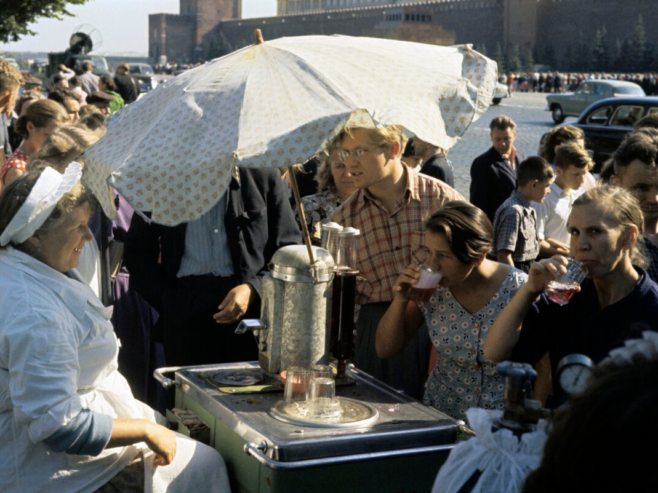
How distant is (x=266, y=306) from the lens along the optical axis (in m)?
2.64

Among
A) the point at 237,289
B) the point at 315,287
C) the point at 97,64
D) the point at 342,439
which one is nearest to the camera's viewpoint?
the point at 342,439

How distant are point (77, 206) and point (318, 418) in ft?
3.02

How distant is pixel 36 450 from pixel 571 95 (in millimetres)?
26618

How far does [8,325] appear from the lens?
7.30 feet

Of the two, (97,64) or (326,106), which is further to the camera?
(97,64)

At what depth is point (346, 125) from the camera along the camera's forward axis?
8.02 feet

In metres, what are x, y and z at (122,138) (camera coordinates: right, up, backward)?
(-0.62, 0.33, -2.56)

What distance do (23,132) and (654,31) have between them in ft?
216

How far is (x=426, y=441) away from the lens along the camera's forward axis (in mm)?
2298

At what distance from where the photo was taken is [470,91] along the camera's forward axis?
2.65m

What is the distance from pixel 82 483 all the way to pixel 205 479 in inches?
13.4

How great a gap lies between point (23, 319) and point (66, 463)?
435 mm

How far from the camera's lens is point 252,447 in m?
2.15

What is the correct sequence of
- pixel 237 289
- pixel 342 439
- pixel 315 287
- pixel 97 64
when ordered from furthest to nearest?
pixel 97 64 > pixel 237 289 > pixel 315 287 > pixel 342 439

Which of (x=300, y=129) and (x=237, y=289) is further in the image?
(x=237, y=289)

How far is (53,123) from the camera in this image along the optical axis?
5.10 m

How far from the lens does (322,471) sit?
213 cm

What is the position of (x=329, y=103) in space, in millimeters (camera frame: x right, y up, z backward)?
(0, 393, -2340)

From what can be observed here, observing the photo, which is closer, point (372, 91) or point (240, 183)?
point (372, 91)

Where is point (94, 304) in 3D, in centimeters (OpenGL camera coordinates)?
(-69, -17, -249)

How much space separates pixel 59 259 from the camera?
2.44m

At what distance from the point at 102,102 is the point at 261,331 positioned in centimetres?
680
